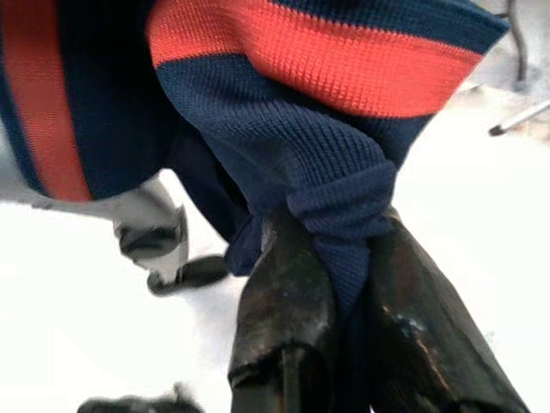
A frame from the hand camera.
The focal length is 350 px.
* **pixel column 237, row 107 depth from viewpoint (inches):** 2.6
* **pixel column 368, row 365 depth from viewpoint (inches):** 2.3
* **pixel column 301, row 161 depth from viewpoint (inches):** 2.4
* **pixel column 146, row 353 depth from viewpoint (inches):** 29.0
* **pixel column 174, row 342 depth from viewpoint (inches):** 29.4
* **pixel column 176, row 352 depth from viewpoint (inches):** 29.1
